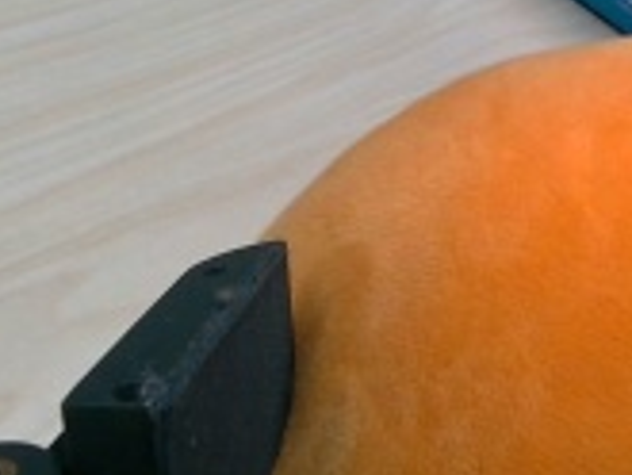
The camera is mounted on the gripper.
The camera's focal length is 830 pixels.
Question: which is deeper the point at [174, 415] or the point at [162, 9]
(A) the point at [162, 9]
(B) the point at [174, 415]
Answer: A

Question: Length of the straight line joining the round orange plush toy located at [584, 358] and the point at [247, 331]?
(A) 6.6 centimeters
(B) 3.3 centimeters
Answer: B

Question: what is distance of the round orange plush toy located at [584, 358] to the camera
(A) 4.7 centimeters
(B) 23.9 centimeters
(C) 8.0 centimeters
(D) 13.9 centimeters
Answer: C

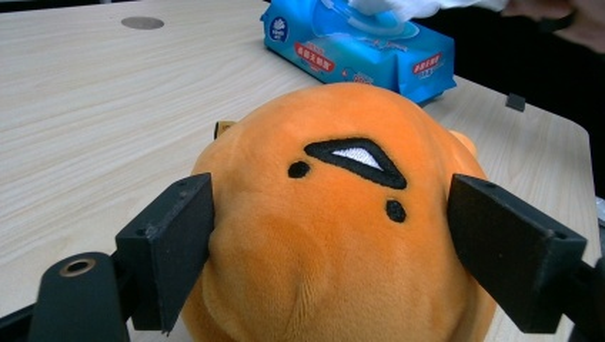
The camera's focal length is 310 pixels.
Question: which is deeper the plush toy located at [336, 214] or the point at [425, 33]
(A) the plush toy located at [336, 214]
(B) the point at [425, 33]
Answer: B

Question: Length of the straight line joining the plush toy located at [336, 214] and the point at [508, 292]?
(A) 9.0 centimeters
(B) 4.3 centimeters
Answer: B

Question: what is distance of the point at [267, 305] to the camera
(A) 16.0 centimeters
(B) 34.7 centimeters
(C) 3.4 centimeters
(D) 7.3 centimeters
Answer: D

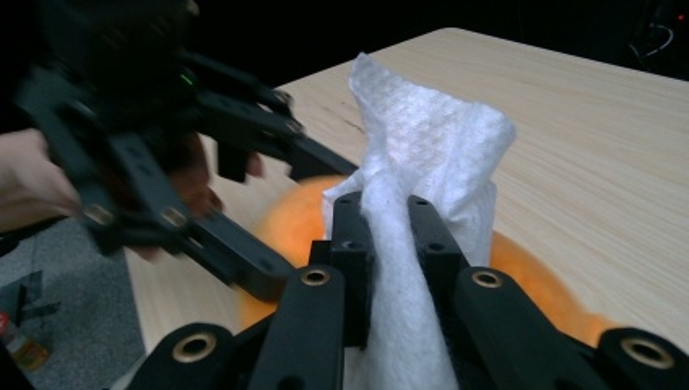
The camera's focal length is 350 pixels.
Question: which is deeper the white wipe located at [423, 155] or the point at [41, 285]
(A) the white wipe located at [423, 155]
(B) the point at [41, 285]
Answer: B

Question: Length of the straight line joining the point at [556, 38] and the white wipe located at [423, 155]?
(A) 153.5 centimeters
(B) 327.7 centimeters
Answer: A

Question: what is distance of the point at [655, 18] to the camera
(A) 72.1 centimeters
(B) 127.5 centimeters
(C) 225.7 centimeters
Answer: B

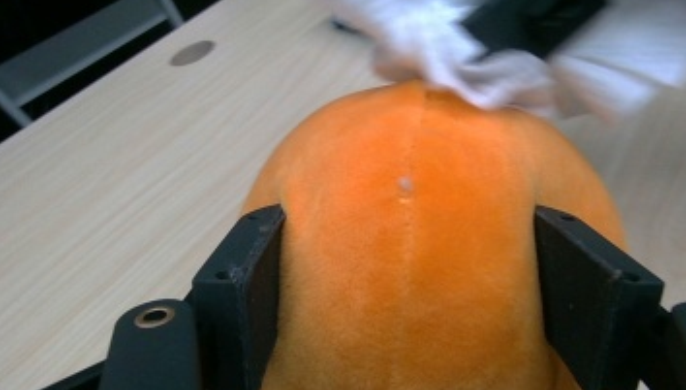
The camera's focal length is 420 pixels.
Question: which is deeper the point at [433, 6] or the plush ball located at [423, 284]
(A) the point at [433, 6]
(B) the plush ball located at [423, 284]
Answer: A

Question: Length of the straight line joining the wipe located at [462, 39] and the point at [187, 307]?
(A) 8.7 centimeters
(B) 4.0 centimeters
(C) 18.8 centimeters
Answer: A

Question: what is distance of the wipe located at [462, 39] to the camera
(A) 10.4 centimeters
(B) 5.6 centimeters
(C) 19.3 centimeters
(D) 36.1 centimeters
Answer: A

